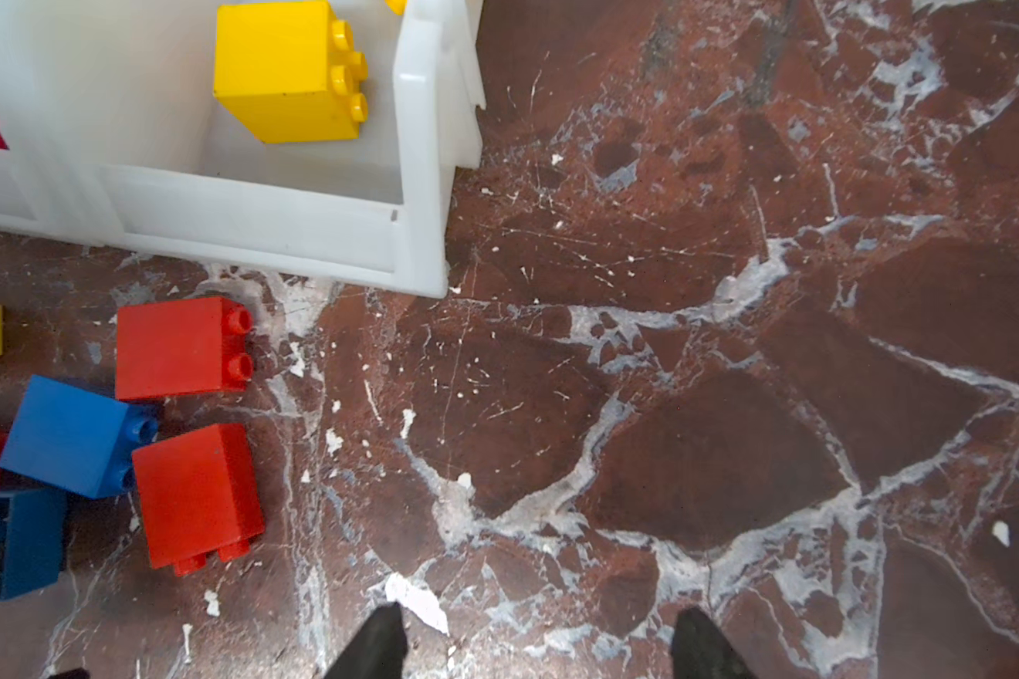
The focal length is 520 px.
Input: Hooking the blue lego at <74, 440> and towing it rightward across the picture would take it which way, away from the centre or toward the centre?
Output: Toward the centre
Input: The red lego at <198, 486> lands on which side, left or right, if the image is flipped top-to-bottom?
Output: Left
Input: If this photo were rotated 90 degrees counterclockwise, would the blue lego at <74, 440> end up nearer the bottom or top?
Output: Bottom
